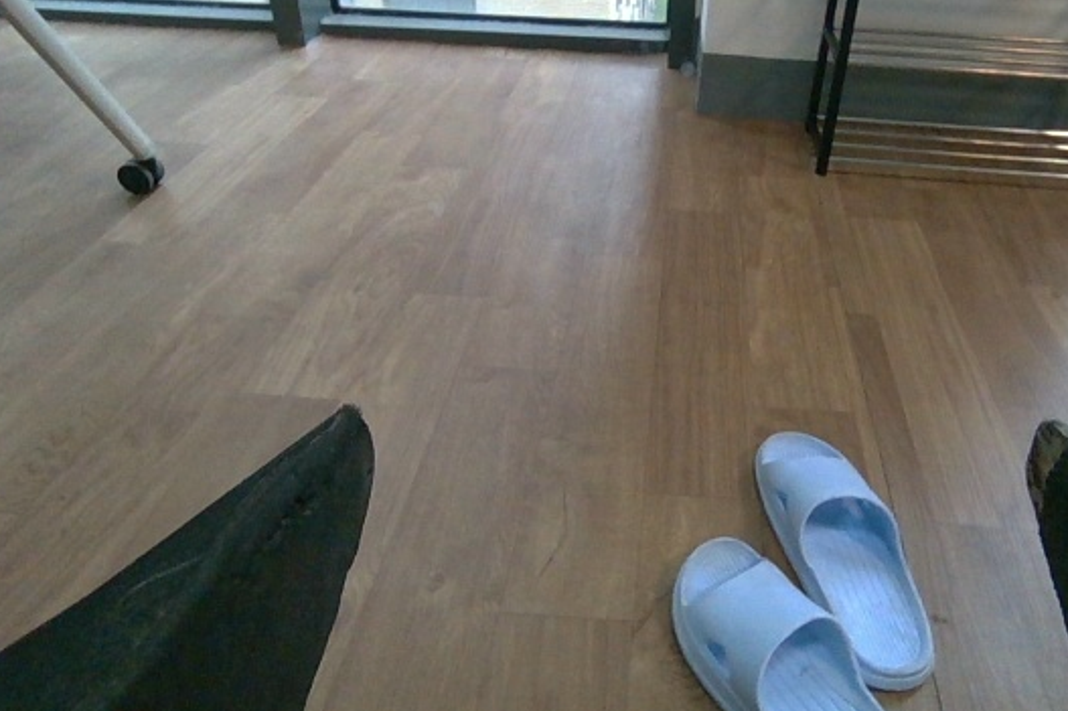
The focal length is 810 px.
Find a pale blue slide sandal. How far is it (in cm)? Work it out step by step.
Pixel: (840, 537)
Edge pixels: (788, 433), (914, 685)
Size in the image = sqrt((914 - 788)^2 + (685 - 433)^2) = 282 px
Real size ≈ 23.5 cm
Distance = focal length * real size / size in the image = 810 * 23.5 / 282 = 67.5 cm
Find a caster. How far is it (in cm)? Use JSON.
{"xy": [138, 175], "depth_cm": 119.3}
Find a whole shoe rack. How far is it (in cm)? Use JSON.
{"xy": [1020, 154], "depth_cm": 135.1}
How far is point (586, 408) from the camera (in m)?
0.819
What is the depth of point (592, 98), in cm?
153.9
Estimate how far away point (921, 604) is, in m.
0.645
